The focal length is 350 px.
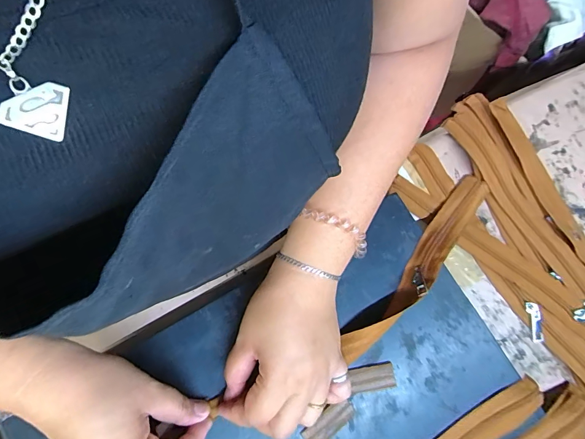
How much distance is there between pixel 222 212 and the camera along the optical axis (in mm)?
175

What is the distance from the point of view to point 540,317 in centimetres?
36.8

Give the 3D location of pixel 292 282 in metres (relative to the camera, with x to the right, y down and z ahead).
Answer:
(0.000, 0.050, 0.275)

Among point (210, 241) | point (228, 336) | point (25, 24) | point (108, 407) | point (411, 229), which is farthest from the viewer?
point (411, 229)

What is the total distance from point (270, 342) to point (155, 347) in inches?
4.56

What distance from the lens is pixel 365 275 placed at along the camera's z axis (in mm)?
339

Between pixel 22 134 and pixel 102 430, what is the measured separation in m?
0.200

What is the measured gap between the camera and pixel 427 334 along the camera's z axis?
334mm

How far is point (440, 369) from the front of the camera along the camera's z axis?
329 millimetres

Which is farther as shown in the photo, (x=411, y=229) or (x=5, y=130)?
(x=411, y=229)

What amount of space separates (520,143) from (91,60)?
0.435 metres

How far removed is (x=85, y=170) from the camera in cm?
13.0

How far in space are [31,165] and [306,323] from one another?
0.205 m

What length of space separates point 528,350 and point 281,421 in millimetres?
269

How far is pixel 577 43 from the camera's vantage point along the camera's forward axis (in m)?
0.573

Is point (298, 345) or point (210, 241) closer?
point (210, 241)

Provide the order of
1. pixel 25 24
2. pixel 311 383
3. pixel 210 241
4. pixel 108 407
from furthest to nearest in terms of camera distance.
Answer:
pixel 311 383 → pixel 108 407 → pixel 210 241 → pixel 25 24

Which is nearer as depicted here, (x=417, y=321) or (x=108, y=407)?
(x=108, y=407)

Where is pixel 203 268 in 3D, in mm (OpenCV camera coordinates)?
(-51, 28, 196)

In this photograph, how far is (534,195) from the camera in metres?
0.398

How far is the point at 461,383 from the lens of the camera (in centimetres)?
32.8

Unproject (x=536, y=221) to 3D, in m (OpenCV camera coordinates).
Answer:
(0.265, 0.002, 0.393)

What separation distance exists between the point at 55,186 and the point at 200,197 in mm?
57
